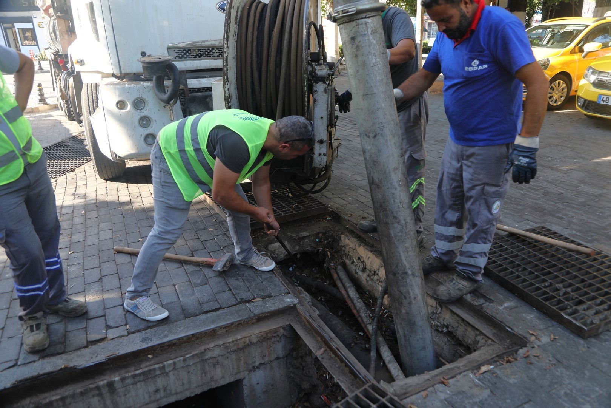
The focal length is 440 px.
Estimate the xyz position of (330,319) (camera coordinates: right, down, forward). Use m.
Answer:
(0.20, 0.90, 3.41)

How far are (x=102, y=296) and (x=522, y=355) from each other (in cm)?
291

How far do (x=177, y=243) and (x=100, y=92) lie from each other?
1.93 metres

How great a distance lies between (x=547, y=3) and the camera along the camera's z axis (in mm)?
15570

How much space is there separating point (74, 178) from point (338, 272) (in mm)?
4164

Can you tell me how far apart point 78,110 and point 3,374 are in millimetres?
5649

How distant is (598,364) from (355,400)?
1.42 meters

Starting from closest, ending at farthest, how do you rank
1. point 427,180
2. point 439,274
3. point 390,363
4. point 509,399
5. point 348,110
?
point 509,399 < point 390,363 < point 439,274 < point 348,110 < point 427,180

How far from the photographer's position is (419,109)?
3625mm

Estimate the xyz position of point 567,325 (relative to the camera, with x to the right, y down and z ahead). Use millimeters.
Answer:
(1676, 775, 2781)

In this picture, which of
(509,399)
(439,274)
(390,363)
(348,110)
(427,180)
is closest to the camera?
(509,399)

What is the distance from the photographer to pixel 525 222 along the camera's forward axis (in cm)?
435

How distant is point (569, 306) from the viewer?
292cm

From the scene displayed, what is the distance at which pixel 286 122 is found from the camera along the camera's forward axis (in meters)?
2.75

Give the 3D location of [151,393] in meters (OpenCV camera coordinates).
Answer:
(-0.97, 1.19, 2.74)

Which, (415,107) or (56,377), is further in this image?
(415,107)

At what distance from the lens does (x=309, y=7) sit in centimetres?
392

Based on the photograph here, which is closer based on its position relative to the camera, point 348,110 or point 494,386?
point 494,386

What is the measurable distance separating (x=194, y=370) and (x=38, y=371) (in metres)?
0.89

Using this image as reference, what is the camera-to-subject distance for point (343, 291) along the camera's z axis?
3777 millimetres

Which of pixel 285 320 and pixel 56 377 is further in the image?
pixel 285 320

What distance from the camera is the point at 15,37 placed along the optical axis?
31.5 meters

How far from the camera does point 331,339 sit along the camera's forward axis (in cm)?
279
